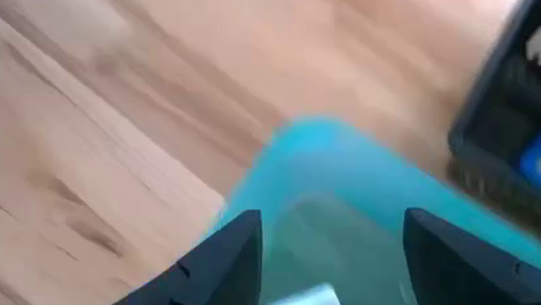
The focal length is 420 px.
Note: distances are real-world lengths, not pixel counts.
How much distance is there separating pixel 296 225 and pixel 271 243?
1.5 cm

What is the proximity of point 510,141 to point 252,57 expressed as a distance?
14.6 cm

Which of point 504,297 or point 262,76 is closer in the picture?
point 504,297

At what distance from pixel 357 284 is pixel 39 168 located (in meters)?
0.168

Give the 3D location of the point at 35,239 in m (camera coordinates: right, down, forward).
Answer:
(-0.112, 0.042, 0.208)

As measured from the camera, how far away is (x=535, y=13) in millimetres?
194

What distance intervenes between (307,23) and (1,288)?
20.5 cm

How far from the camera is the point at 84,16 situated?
0.826 feet

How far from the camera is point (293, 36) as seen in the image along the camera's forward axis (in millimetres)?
241

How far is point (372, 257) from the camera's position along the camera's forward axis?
196 mm

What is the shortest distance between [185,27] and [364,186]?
0.137 metres

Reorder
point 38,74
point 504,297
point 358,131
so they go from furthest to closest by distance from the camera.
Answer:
point 38,74 > point 358,131 > point 504,297

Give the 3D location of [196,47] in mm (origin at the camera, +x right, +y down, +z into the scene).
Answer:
(-41, -60, 241)

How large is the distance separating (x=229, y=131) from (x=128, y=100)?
0.191 ft

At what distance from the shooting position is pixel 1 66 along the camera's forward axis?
9.54 inches

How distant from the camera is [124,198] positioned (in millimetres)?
213

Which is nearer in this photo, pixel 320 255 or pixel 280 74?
pixel 320 255

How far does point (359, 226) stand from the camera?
201 millimetres

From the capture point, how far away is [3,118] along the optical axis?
9.11 inches

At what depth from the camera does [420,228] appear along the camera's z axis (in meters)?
0.092

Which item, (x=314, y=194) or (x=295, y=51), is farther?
(x=295, y=51)

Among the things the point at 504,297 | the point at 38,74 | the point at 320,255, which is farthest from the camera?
the point at 38,74

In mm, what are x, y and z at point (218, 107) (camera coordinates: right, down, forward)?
(-27, -24, 228)
